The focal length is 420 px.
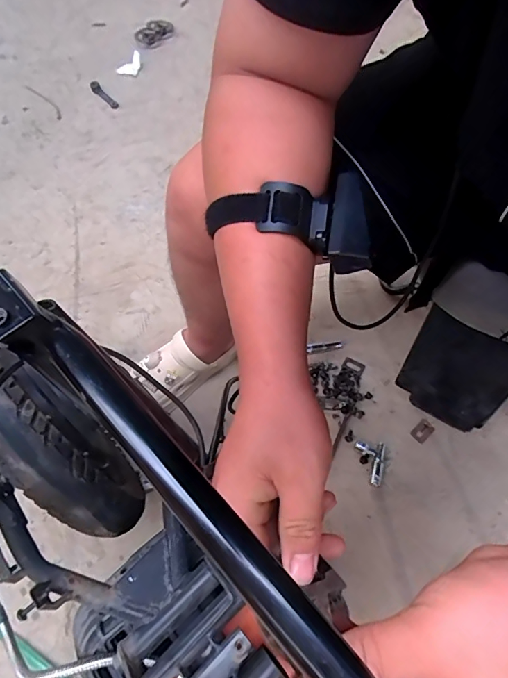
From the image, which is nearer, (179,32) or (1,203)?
(1,203)

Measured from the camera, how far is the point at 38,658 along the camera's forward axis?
65.5cm

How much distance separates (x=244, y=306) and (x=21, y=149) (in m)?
1.150

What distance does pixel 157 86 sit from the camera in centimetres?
125.8

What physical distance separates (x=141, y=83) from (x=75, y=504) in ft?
4.180

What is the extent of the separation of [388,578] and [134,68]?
1.482 meters

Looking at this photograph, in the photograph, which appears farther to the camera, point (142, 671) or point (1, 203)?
point (1, 203)

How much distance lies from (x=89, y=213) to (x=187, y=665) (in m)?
0.955

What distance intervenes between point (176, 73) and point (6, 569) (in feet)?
4.374

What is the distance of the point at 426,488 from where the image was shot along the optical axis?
2.445 ft

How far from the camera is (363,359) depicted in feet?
2.813

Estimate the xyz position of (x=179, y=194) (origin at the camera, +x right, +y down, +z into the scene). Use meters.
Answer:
(-0.069, -0.133, 0.385)

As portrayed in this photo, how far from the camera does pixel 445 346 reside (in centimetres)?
66.8

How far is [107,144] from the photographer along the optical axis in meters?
1.156

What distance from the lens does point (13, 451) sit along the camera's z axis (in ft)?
1.300

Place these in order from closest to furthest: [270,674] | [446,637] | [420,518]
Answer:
[446,637] → [270,674] → [420,518]

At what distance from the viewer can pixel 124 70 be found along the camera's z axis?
1.272 meters

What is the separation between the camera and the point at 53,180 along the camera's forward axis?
107.9 cm

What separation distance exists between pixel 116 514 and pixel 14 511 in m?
0.129

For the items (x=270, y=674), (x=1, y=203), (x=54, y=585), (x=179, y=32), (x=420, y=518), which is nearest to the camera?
(x=270, y=674)

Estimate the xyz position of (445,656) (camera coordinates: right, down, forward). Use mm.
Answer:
(84, 139, 184)

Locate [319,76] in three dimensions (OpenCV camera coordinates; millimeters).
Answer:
(46, -185, 294)
